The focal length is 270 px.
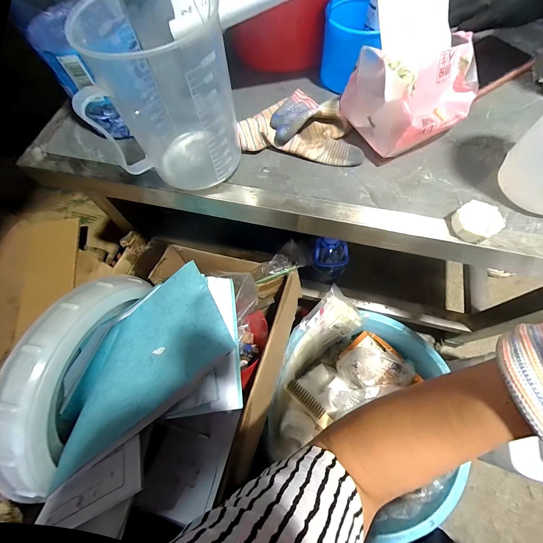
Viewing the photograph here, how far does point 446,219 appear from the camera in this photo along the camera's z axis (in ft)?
0.913

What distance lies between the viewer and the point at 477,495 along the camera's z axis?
537mm

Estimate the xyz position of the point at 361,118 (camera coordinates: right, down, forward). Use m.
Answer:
(0.099, -0.168, 0.296)

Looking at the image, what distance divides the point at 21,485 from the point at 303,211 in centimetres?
48.0

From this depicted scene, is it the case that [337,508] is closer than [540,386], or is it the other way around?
[540,386]

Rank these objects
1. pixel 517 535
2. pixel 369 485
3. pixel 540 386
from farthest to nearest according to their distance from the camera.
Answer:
pixel 517 535
pixel 369 485
pixel 540 386

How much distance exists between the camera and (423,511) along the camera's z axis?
16.96 inches

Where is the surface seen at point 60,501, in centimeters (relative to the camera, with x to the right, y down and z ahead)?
(-25.0, 27.3, 31.9)

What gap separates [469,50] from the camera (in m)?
0.276

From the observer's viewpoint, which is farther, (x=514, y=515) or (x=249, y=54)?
(x=514, y=515)

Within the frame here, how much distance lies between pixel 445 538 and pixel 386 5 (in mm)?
692

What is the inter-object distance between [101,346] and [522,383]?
1.768 ft

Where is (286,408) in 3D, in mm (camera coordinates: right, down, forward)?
(30, 270, 533)

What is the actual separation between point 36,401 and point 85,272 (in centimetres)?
30.1

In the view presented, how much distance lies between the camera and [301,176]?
31.1cm

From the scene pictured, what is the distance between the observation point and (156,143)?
0.297 m

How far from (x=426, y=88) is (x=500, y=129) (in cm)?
13.0

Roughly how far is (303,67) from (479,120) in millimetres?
246

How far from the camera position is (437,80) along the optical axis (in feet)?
0.899

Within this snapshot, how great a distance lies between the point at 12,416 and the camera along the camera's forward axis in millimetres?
317

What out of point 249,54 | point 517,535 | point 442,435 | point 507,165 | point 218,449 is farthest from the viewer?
point 517,535

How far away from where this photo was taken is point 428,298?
2.276 ft
